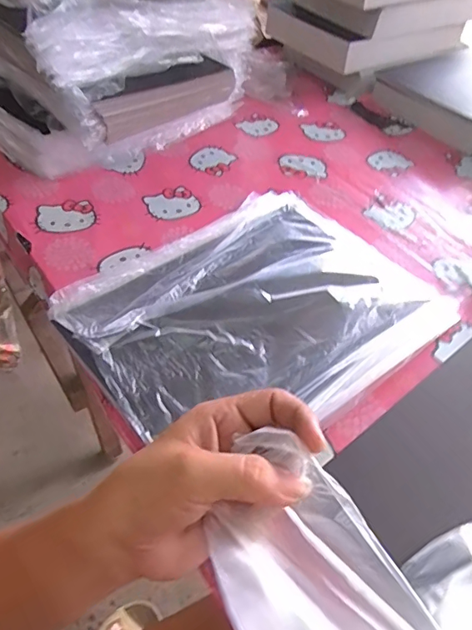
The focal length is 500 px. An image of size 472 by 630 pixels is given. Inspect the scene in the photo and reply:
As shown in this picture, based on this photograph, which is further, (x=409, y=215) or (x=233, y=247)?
(x=409, y=215)

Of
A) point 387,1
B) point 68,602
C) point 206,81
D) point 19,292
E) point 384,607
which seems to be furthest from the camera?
point 19,292

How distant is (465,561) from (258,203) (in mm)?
521

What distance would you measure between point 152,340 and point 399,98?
76.8 centimetres

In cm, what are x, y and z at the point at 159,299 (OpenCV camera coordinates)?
(-8.7, -1.8, 56.3)

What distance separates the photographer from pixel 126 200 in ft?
2.363

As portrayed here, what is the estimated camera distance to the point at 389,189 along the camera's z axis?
0.810 m

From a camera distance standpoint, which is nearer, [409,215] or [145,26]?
[145,26]

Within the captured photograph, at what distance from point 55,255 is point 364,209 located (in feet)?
1.504

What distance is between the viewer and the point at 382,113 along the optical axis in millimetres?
988

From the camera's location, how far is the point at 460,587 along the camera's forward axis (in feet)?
1.112

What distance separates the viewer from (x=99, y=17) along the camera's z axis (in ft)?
2.169

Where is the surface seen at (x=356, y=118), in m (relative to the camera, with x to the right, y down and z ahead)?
(0.243, -0.396, 0.980)

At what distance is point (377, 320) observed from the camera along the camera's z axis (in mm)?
573

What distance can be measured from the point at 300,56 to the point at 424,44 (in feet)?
0.887

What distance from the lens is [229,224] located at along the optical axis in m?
0.676

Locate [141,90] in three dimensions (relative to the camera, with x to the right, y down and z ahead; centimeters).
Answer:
(-13.9, -32.9, 70.4)

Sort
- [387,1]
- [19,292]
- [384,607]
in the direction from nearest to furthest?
[384,607] → [387,1] → [19,292]

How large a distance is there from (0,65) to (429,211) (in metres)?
0.796

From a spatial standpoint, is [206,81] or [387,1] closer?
[206,81]

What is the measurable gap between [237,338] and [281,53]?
896mm

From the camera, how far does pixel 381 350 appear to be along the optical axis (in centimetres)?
54.6

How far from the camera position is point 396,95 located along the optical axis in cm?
97.8
